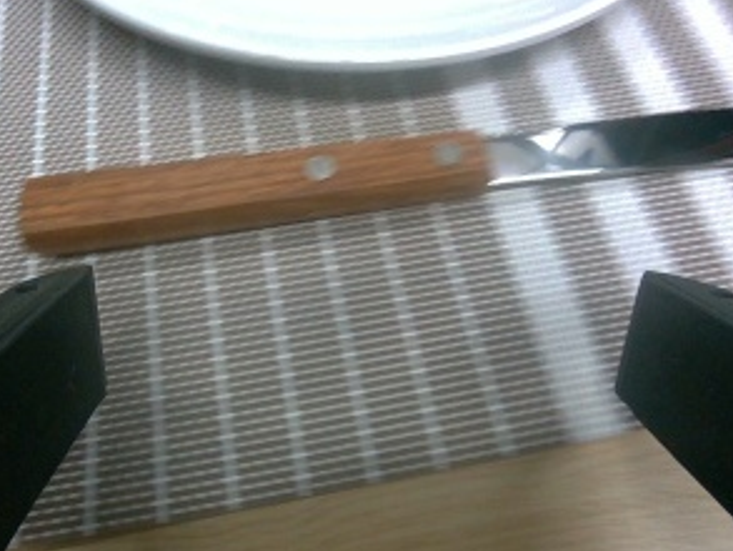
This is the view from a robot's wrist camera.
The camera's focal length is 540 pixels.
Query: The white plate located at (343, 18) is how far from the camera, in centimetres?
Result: 13.5 cm
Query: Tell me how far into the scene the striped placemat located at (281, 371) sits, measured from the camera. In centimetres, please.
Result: 10.7 cm
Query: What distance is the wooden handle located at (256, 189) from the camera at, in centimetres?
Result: 11.0 cm
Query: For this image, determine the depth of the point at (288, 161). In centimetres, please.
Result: 11.3 cm
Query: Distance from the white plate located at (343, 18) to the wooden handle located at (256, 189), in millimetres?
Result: 56 mm
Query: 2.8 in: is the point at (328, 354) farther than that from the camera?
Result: Yep
